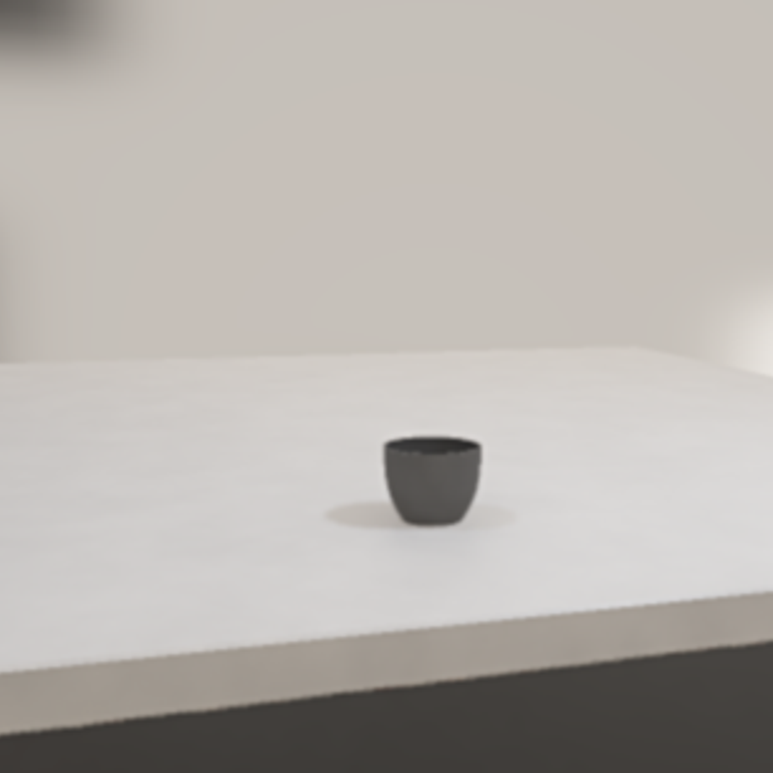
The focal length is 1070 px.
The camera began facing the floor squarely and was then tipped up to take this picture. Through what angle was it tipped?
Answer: Approx. 82°.
